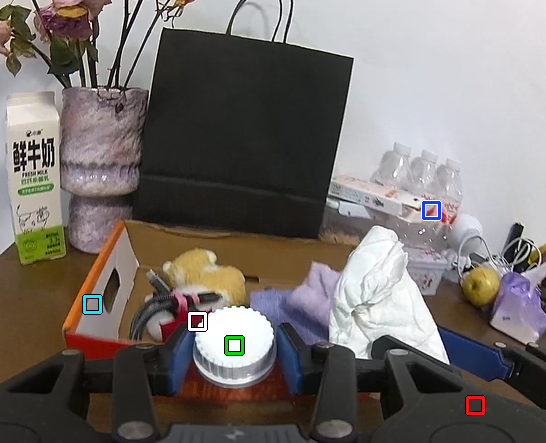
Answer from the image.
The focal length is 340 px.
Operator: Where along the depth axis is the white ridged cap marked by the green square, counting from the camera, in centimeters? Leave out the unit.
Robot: 13.3
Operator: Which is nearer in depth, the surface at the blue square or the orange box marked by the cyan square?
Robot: orange box marked by the cyan square
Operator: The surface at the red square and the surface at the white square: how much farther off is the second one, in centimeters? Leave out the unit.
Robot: 22.2
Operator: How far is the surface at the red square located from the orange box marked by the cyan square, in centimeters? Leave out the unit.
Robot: 28.8
